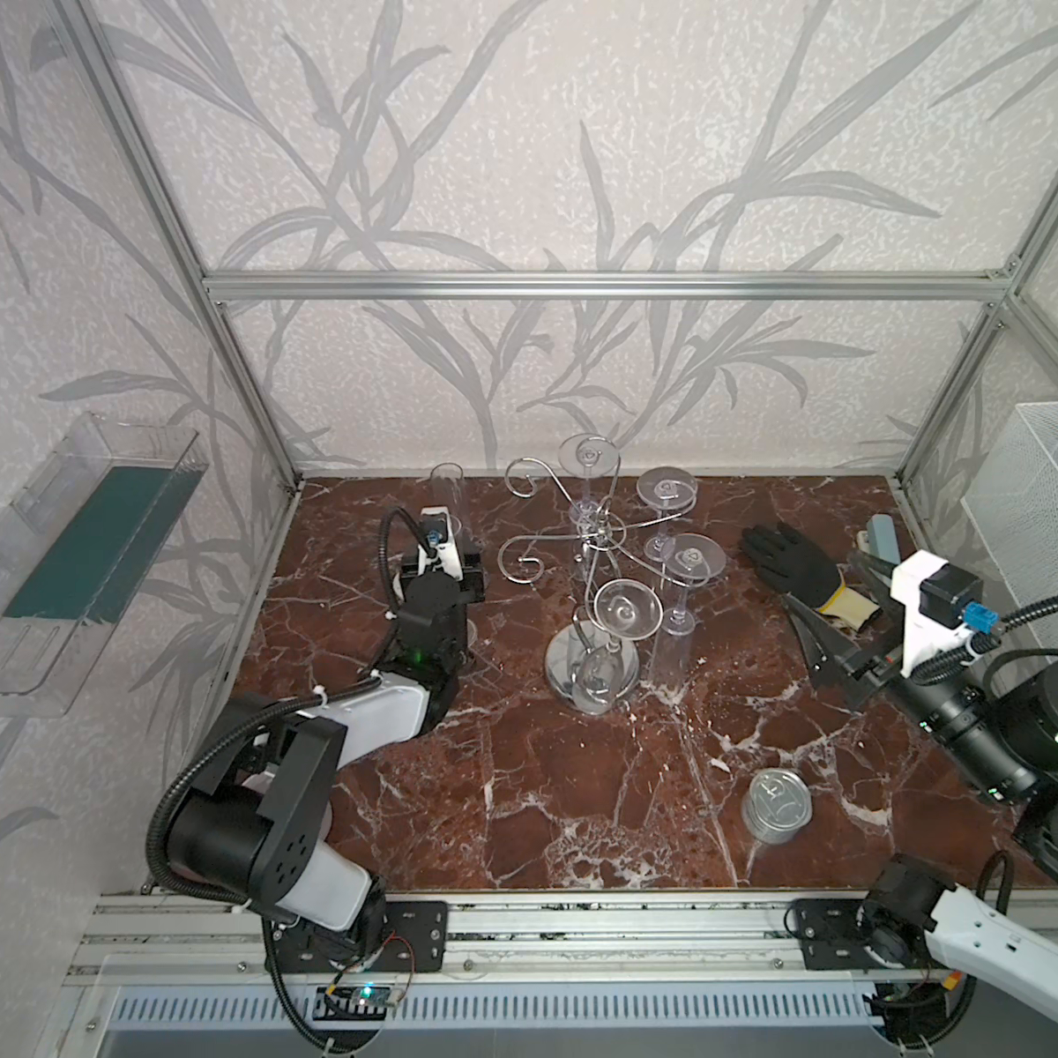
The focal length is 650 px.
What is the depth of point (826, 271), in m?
0.978
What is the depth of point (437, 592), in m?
0.690
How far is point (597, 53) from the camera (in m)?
0.766
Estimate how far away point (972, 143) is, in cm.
84.2
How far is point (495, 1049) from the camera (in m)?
0.687
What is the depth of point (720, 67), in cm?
77.7
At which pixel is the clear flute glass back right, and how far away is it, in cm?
(666, 487), 77.1 cm
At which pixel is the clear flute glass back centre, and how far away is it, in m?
(590, 457), 0.768 m
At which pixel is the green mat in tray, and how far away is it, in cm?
(115, 536), 65.6 cm
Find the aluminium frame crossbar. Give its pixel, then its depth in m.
(213, 288), 0.961 m
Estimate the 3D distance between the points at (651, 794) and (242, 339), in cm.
93.2
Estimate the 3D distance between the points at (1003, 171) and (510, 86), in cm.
66.0
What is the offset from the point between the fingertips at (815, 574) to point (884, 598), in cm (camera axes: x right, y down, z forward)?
6.2, 2.1, 0.3
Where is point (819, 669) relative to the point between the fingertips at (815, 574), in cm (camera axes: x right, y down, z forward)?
-0.9, 7.5, -3.4
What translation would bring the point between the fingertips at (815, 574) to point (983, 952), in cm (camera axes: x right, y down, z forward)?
16.7, 34.9, 3.4
